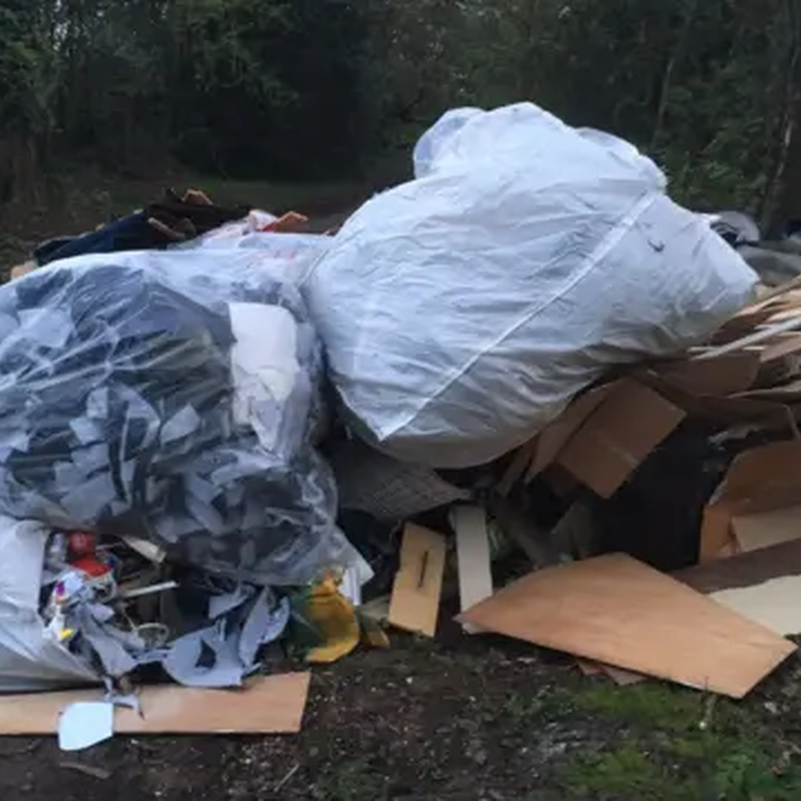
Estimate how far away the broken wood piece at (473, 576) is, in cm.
366.5
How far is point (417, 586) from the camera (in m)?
3.586
